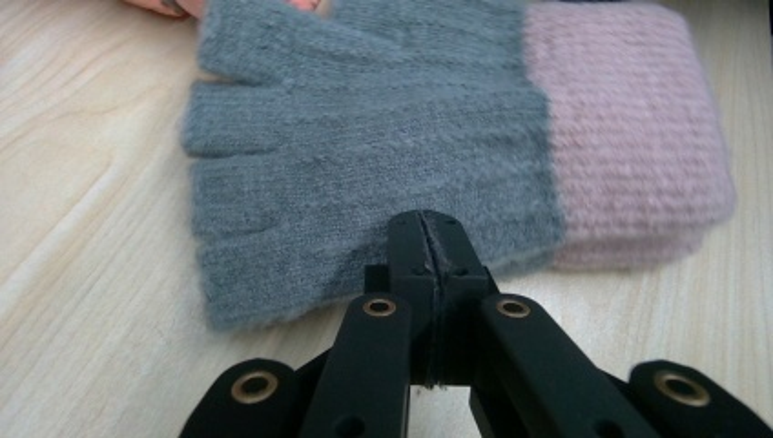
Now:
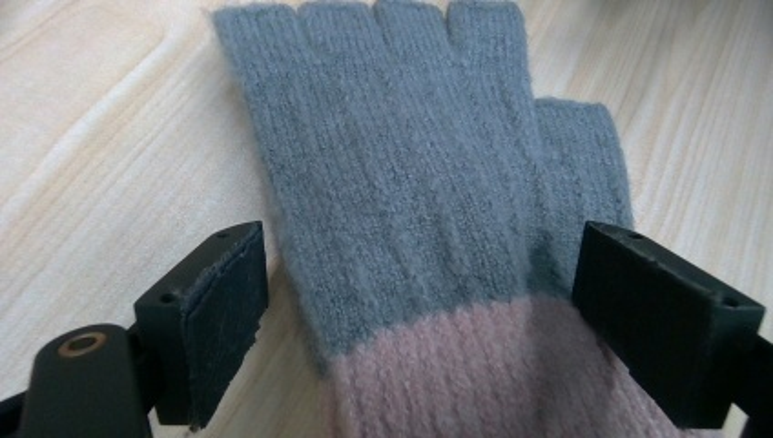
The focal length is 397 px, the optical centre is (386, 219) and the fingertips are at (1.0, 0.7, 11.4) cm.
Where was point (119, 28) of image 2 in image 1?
[64, 159]
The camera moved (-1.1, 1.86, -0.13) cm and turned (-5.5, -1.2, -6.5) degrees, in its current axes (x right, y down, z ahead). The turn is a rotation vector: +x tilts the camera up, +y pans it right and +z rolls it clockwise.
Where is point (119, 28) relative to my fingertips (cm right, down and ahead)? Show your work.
Match in image 1: (64, 159)
Lens distortion: small
Corrected for the turn = (64, 159) rotated by (5.5, 1.2, 6.5) degrees = (81, 85)
Shift in y = 85 - 28 = 57 px
Pixels from centre = 85 - 219 = -134 px
Depth = (focal length * move down - pixels from centre * move ahead) / shift = (397 * 1.86 - (-134) * (-0.13)) / 57 = (738.42 - 17.42) / 57 = 721 / 57 = 12.6 cm
Right of the camera = (x - centre x) * depth / focal length = (119 - 386) * 12.6 / 397 = -8.5 cm
Down from the camera = (y - centre y) * depth / focal length = (28 - 219) * 12.6 / 397 = -6.1 cm
Offset = (right, down, depth) - fingertips = (-8.5, -6.1, 12.6) - (1.0, 0.7, 11.4) = (-9.5, -6.8, 1.2) cm
Between the fingers? no
